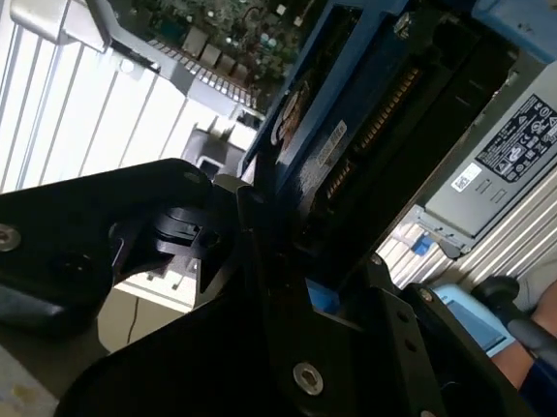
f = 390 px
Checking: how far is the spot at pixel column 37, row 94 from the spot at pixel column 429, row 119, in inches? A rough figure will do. 19 inches
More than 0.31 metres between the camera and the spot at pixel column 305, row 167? nope
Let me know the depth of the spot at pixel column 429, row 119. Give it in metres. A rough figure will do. 0.10 metres
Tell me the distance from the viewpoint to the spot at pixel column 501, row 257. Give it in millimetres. 596 millimetres
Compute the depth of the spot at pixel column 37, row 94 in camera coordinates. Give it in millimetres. 436 millimetres
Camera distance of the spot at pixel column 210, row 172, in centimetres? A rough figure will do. 47 centimetres
